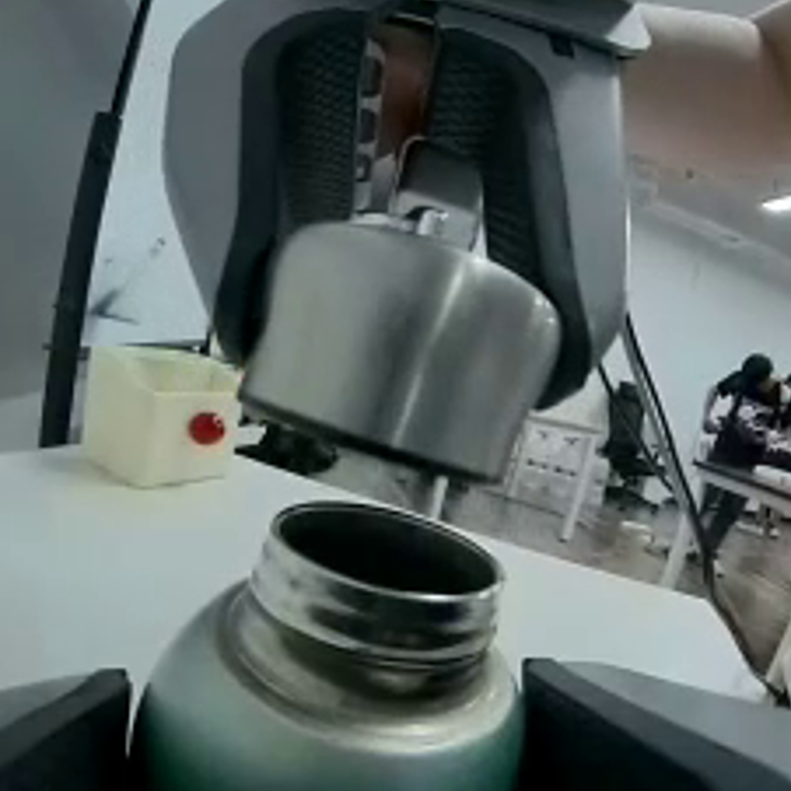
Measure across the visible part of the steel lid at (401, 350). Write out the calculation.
Physical size ≈ 3.1 cm
Opposite edges: (369, 449), (438, 243)
Apparent size = sqrt((438 - 369)^2 + (449 - 243)^2) = 217 px
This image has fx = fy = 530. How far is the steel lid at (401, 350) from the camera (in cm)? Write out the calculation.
Distance = focal length * physical size / apparent size = 530 * 3.1 / 217 = 7.6 cm
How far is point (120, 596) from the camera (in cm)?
26.2
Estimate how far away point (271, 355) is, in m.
0.081
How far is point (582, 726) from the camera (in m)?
0.079
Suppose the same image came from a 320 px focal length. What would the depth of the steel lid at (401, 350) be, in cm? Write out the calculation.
Distance = focal length * physical size / apparent size = 320 * 3.1 / 217 = 4.6 cm
